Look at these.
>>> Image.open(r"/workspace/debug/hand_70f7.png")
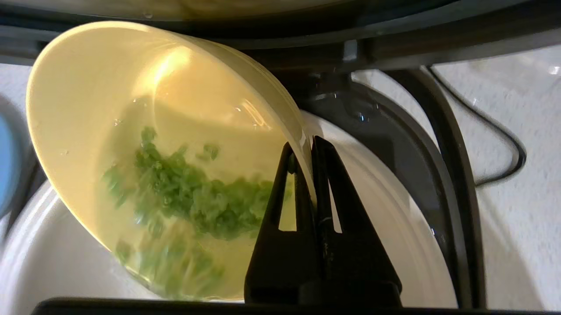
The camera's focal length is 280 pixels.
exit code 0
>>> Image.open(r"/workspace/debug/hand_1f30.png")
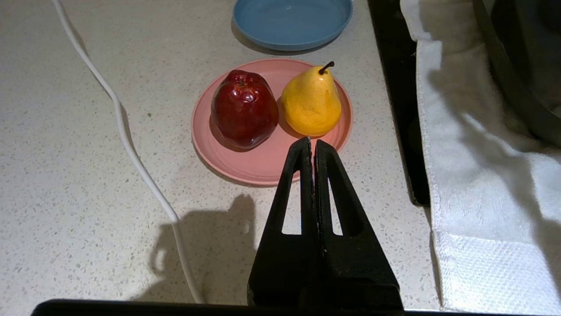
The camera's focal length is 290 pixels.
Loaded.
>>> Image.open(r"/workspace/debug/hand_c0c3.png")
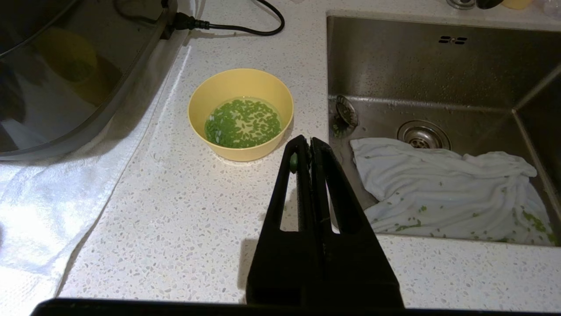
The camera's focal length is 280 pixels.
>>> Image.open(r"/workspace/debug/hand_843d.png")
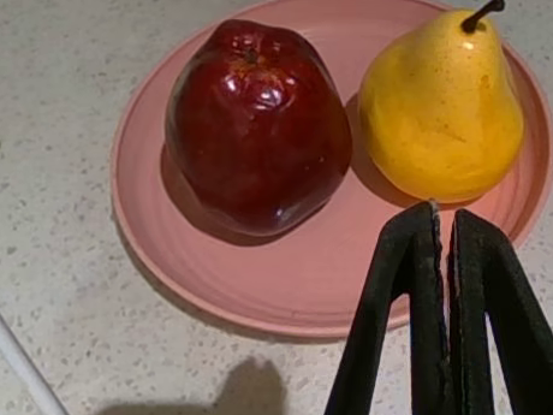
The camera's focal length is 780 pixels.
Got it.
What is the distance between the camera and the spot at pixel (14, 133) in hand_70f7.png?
approximately 13.4 inches
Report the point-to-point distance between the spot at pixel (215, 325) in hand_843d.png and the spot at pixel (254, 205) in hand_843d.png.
approximately 2.3 inches
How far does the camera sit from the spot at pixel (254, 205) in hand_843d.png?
approximately 11.9 inches
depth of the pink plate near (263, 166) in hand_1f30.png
approximately 12.8 inches
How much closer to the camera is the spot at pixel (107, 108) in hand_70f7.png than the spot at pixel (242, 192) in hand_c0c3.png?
5.3 inches
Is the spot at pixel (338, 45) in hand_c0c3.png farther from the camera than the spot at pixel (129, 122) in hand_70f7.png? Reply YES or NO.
YES
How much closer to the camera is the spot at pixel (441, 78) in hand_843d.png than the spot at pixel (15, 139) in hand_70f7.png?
2.0 inches
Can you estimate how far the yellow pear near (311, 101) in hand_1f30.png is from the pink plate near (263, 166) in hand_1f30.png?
approximately 3.6 inches
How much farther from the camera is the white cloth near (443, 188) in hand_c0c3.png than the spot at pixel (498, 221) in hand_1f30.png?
6.1 inches
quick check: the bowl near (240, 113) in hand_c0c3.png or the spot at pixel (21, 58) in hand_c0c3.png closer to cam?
the spot at pixel (21, 58) in hand_c0c3.png
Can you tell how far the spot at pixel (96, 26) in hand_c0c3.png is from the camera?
approximately 9.3 inches
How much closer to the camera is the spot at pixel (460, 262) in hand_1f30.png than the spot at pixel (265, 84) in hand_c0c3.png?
2.3 inches
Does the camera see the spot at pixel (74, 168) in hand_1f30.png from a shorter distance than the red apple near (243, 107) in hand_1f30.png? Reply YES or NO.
NO
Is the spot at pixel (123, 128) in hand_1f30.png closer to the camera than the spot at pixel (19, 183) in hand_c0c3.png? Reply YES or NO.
NO
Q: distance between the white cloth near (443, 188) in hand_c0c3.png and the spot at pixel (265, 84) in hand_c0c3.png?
approximately 12.5 inches
